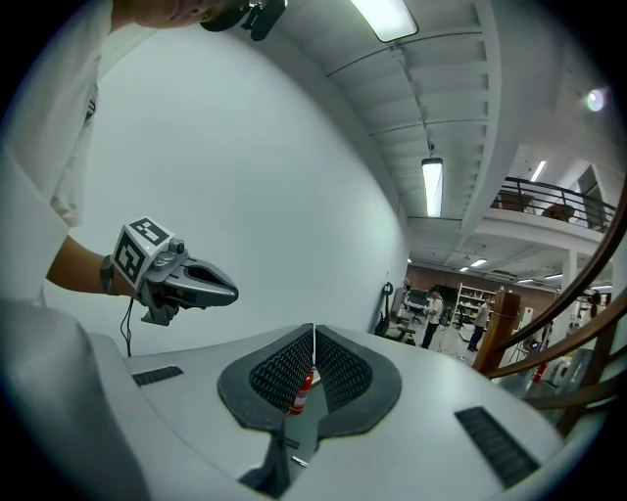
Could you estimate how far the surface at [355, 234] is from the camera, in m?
It's 1.229 meters away.
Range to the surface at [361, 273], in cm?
Roughly 144.7 centimeters.
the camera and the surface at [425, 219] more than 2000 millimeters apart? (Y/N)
Y
